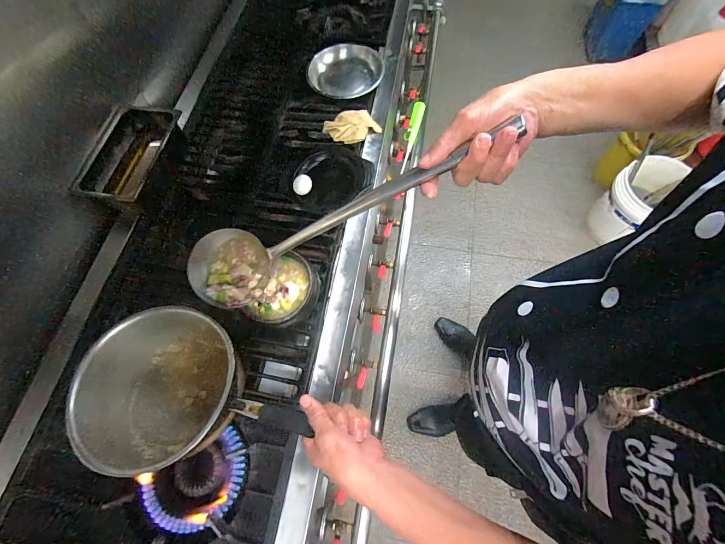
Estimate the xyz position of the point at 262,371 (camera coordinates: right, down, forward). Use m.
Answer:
(-0.195, 0.195, 0.635)

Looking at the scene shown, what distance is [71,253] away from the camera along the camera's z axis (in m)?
0.798

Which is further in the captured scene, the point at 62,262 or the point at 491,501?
the point at 491,501

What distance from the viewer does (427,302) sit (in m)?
1.459

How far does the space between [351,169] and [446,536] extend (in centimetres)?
69.1

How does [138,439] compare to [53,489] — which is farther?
[53,489]

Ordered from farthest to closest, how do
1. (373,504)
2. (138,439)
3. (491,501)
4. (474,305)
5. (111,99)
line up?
1. (474,305)
2. (491,501)
3. (111,99)
4. (138,439)
5. (373,504)

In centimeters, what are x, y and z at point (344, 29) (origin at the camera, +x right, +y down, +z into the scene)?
(-5.7, -78.0, 104.4)

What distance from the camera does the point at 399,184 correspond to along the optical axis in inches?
15.95

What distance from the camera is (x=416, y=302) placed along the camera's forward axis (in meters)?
1.462

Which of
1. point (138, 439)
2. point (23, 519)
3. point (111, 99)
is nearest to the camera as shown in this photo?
point (138, 439)

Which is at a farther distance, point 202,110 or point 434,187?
point 202,110

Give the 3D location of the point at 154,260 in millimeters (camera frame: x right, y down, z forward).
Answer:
(-578, -31, 902)

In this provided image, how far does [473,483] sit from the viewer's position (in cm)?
119.2

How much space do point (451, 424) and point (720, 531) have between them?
3.889 feet

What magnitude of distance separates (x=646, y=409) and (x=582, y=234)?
155.3 centimetres

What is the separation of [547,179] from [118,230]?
1741 mm

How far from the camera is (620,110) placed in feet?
1.132

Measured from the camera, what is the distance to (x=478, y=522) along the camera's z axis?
0.358 meters

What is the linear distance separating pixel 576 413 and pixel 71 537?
80.9 centimetres

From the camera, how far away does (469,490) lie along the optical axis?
1.182 meters

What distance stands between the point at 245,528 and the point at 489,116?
722 mm

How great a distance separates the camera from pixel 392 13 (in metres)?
1.101
